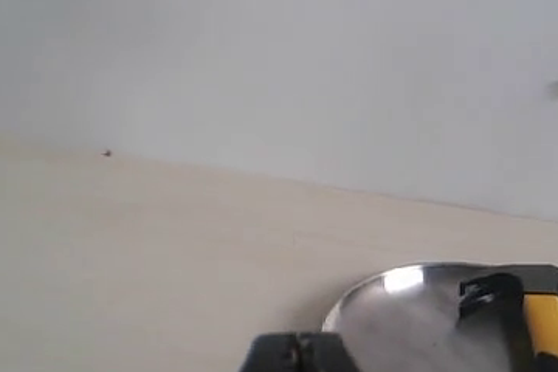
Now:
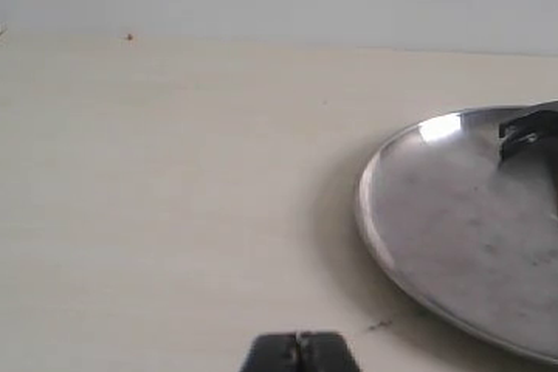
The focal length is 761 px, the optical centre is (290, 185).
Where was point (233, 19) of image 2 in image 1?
[211, 147]
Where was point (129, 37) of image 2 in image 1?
[107, 154]
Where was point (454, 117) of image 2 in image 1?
[418, 269]
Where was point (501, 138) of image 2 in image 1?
[460, 296]
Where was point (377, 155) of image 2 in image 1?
[340, 300]
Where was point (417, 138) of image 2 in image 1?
[380, 287]
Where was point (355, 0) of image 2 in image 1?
[330, 143]
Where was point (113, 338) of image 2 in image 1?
out of view
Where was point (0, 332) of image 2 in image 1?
out of view
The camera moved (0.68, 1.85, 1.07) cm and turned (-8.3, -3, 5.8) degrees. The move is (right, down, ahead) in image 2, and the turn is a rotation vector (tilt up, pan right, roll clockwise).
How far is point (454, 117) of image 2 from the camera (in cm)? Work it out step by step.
Same point in image 1: (418, 269)
Lens distortion: small
Corrected for the turn = (418, 269) rotated by (8.3, 3, -5.8) degrees = (461, 143)
Parallax in y = 143 - 117 = 26 px
Pixels from centre = 143 - 185 = -42 px
Depth = (focal length · move down - pixels from centre · move ahead) / parallax = (761 · 1.85 - (-42) · 1.07) / 26 = (1407.85 - (-44.94)) / 26 = 1452.79 / 26 = 55.9 cm
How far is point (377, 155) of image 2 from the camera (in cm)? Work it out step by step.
Same point in image 1: (340, 300)
Lens distortion: small
Corrected for the turn = (340, 300) rotated by (8.3, 3, -5.8) degrees = (385, 182)
Parallax in y = 182 - 155 = 27 px
Pixels from centre = 182 - 185 = -3 px
Depth = (focal length · move down - pixels from centre · move ahead) / parallax = (761 · 1.85 - (-3) · 1.07) / 27 = (1407.85 - (-3.21)) / 27 = 1411.06 / 27 = 52.3 cm
